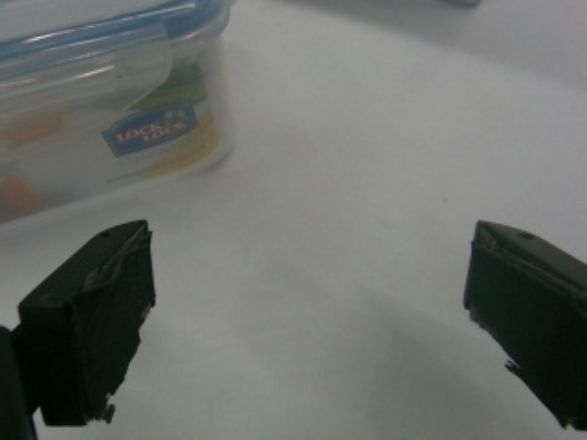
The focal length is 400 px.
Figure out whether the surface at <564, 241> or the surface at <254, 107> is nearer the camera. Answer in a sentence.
Checking the surface at <254, 107> against the surface at <564, 241>, the one with less depth is the surface at <564, 241>.
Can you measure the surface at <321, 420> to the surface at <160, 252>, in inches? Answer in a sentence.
The vector from the surface at <321, 420> to the surface at <160, 252> has a length of 3.1 inches.
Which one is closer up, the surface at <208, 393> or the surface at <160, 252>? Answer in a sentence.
Out of the surface at <208, 393> and the surface at <160, 252>, closest to the camera is the surface at <208, 393>.
